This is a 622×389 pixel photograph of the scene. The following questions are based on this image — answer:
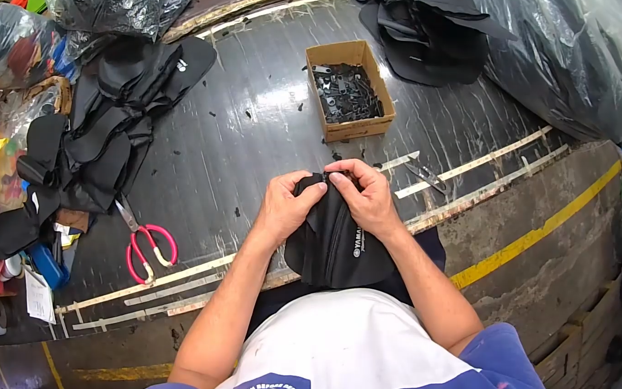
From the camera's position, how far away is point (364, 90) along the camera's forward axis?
508 mm

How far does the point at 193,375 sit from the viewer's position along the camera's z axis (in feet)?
1.038

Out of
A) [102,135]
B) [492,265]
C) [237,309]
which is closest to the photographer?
[237,309]

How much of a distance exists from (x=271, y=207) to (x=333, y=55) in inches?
12.70

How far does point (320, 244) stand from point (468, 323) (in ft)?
0.929

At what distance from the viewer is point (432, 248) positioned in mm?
596

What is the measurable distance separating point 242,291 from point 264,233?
0.091 metres

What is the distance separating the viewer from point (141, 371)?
3.646ft

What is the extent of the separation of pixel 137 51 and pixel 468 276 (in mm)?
1528

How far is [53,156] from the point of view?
43.3 cm

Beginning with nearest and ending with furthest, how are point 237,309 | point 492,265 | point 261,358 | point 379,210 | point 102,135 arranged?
point 261,358
point 237,309
point 379,210
point 102,135
point 492,265

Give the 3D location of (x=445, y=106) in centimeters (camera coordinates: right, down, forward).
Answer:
(28.3, -18.5, 51.7)

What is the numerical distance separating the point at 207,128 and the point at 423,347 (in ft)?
1.698

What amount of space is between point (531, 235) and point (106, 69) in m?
1.939

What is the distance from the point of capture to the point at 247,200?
0.492m

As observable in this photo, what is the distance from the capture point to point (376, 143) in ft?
1.663

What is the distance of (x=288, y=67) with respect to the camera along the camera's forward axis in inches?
21.32

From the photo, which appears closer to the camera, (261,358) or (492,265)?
(261,358)

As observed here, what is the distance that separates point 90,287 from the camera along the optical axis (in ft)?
1.502

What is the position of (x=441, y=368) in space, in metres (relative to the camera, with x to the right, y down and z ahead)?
(0.143, 0.179, 0.230)

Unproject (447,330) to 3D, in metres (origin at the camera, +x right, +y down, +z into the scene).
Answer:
(0.221, 0.209, 0.365)

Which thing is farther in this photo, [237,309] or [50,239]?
[50,239]
